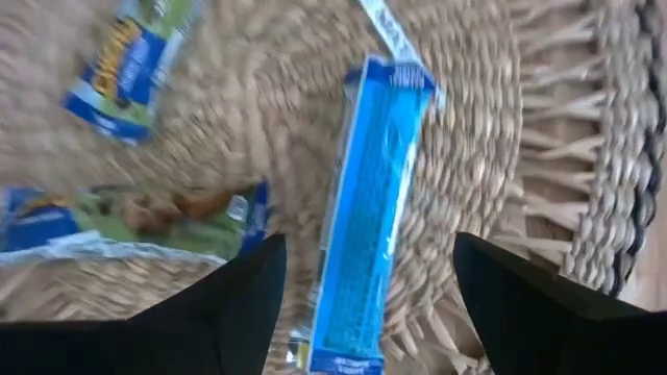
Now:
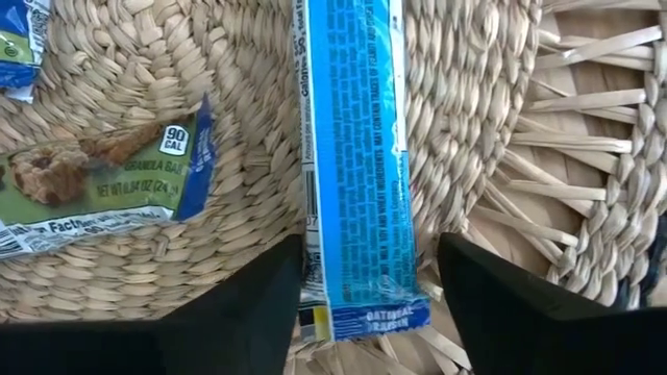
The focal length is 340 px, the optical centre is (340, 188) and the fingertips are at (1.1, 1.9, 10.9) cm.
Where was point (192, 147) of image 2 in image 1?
[248, 215]
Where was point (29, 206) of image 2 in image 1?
[124, 230]
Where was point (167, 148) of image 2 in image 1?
[232, 213]
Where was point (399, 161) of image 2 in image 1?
[386, 262]
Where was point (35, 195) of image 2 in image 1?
[131, 224]
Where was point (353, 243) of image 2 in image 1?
[340, 309]
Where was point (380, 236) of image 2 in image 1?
[359, 309]
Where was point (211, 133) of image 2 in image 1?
[264, 207]
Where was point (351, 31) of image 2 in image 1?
[376, 164]
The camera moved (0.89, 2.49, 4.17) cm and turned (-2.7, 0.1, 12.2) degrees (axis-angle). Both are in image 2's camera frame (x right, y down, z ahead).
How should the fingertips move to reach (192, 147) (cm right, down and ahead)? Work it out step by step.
In image 1: (248, 215)
Lens distortion: small
Corrected for the turn = (248, 215) rotated by (2.7, -0.1, -12.2) degrees = (254, 218)
Shift in y = 218 - 147 = 71 px
Pixels from centre = 218 - 188 = 30 px
Depth = (focal length * move down - pixels from centre * move ahead) / shift = (340 * 2.49 - 30 * 4.17) / 71 = (846.6 - 125.1) / 71 = 721.5 / 71 = 10.2 cm
Right of the camera = (x - centre x) * depth / focal length = (192 - 340) * 10.2 / 340 = -4.4 cm
Down from the camera = (y - centre y) * depth / focal length = (147 - 188) * 10.2 / 340 = -1.2 cm
From the fingertips = (right, down, depth) - fingertips = (-4.4, -1.2, 10.2) - (1.1, 1.9, 10.9) = (-5.5, -3.1, -0.7) cm
Would the fingertips close on that exact spot? no
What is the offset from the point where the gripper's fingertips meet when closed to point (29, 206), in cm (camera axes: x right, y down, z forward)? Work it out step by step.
In image 1: (124, 230)
Lens distortion: small
Corrected for the turn = (124, 230) rotated by (2.7, -0.1, -12.2) degrees = (137, 258)
Shift in x = 137 - 29 = 108 px
Pixels from centre = 137 - 340 = -203 px
Depth = (focal length * move right - pixels from centre * move ahead) / shift = (340 * 0.89 - (-203) * 4.17) / 108 = (302.6 - (-846.51)) / 108 = 1149.11 / 108 = 10.6 cm
Right of the camera = (x - centre x) * depth / focal length = (29 - 340) * 10.6 / 340 = -9.7 cm
Down from the camera = (y - centre y) * depth / focal length = (206 - 188) * 10.6 / 340 = 0.6 cm
From the fingertips = (right, down, depth) - fingertips = (-9.7, 0.6, 10.6) - (1.1, 1.9, 10.9) = (-10.8, -1.3, -0.3) cm
Would the fingertips close on that exact spot? no
